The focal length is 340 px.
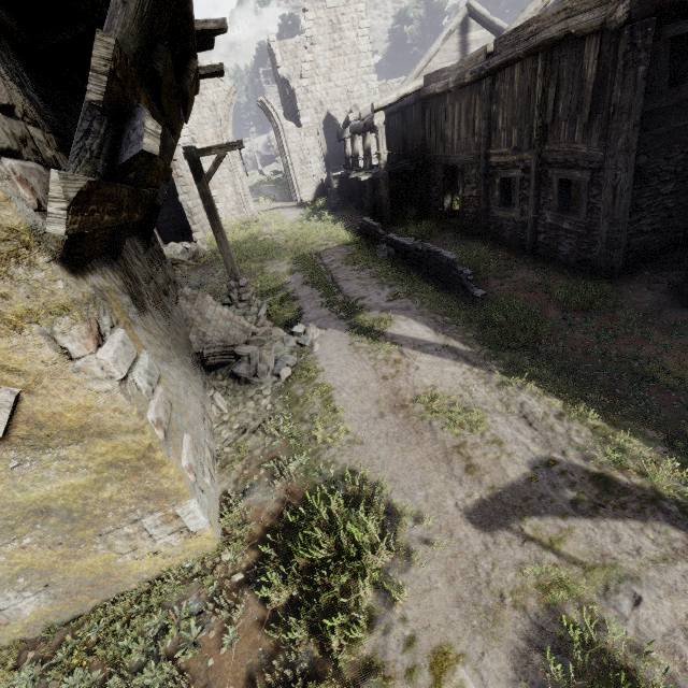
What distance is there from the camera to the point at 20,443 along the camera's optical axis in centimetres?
329

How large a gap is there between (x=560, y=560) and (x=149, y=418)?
4639 millimetres

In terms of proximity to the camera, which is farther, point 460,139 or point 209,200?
point 460,139

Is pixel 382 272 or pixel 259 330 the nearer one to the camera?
pixel 259 330

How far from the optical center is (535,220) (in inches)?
409

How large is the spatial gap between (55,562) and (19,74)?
538 cm

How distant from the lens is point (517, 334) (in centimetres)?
693

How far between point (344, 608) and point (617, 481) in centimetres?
356

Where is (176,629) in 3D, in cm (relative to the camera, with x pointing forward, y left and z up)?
(383, 186, -318)

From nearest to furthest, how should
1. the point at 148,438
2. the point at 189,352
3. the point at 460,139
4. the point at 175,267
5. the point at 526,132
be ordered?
the point at 148,438
the point at 189,352
the point at 526,132
the point at 460,139
the point at 175,267

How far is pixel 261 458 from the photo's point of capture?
5.84 meters

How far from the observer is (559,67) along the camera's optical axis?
28.0 ft

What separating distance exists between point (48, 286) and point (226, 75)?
84.5 ft

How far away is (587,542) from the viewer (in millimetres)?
3715

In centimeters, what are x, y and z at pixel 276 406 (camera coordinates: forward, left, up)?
(685, 134, -125)

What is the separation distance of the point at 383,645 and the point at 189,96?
793 cm

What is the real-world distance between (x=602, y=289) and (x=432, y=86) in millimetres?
11199

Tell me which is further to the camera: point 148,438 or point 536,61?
point 536,61

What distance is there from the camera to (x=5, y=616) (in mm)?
3906

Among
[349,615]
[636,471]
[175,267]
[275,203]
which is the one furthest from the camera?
[275,203]

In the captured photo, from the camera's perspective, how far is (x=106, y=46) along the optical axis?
2.44 metres

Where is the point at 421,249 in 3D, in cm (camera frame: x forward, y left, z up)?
(1122, -254, 307)

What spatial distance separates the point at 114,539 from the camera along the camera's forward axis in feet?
13.2
